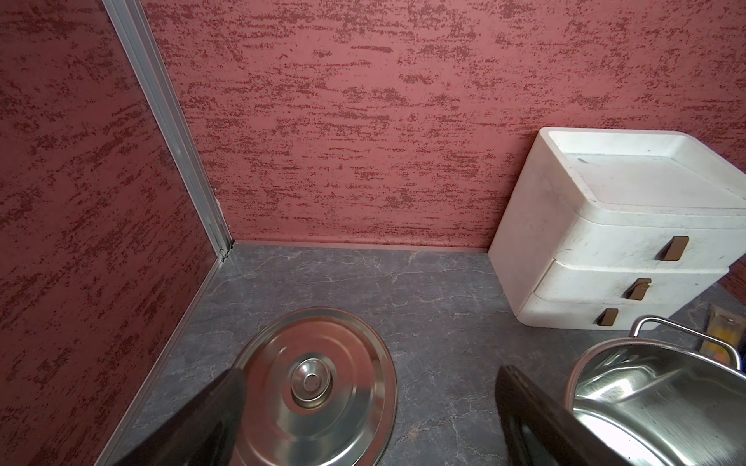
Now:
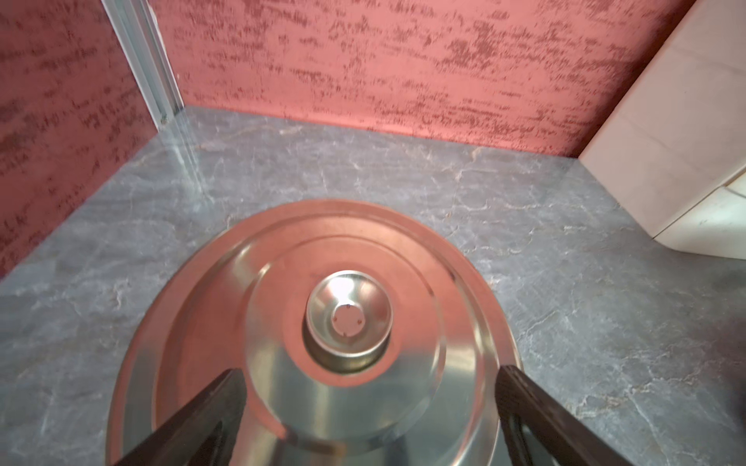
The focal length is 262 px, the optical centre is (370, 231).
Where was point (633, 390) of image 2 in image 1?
[455, 417]
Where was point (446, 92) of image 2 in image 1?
[390, 220]
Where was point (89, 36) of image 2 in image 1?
[189, 227]
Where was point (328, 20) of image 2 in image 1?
[312, 195]
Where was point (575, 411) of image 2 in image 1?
[418, 427]
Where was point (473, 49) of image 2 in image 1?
[400, 199]
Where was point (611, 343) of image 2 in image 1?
[454, 390]
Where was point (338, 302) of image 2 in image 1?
[307, 374]
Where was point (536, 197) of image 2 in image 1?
[443, 292]
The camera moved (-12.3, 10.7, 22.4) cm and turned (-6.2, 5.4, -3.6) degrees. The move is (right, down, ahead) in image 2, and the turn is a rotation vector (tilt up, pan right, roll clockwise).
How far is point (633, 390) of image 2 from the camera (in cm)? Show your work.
Same point in image 1: (455, 417)
Lens distortion: small, but non-square pixels can throw off triangulation
Depth by eye: about 19.4 cm
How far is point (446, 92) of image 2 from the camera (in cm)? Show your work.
Same point in image 1: (390, 220)
Lens distortion: small, but non-square pixels can throw off triangulation
Depth by eye: about 39.6 cm
